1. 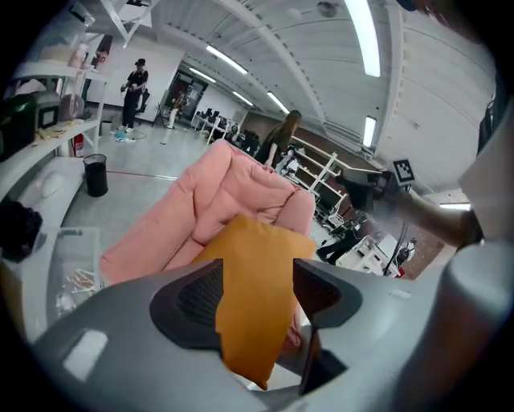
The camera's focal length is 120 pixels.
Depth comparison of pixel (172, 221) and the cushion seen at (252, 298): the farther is pixel (172, 221).
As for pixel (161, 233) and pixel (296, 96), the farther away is pixel (296, 96).
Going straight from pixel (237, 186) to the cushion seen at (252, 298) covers 473 mm.
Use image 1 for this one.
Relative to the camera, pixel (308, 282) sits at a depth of 67 mm.
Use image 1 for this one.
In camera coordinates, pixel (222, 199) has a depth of 586 mm.
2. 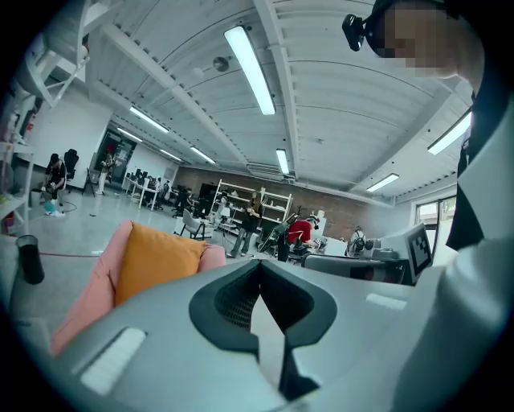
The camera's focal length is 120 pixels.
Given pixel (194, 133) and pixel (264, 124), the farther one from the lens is pixel (194, 133).
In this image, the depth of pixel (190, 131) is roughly 3160 mm.
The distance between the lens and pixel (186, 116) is 2465 mm.
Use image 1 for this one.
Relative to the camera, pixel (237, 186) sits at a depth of 595 mm.
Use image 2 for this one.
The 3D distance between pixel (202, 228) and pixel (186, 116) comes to 2824 mm.
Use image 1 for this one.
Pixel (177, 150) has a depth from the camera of 2388 mm.
